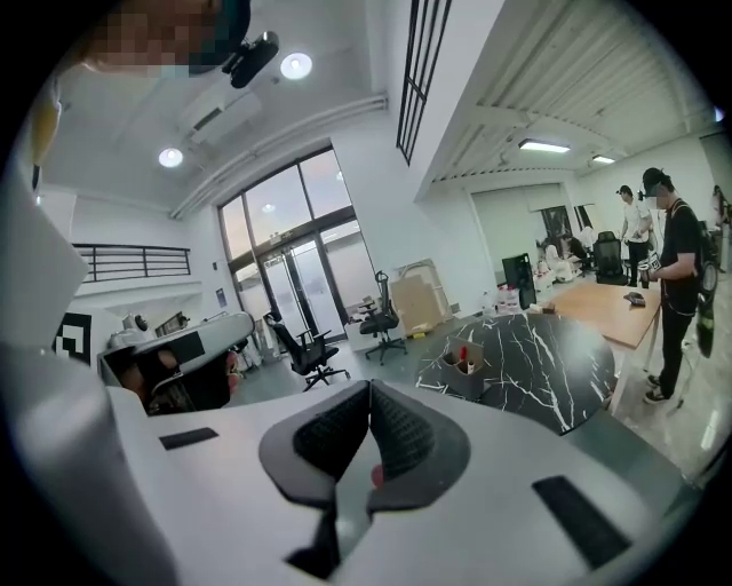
sensor-to-point at (388, 342) distance: 8.8 feet
the point at (332, 286) distance from viewpoint: 12.4 feet
camera depth of the point at (286, 147): 10.2 feet
how much farther the point at (303, 294) is than the point at (466, 246): 1.9 feet
shallower of the point at (518, 398) and the point at (337, 183): The point at (518, 398)
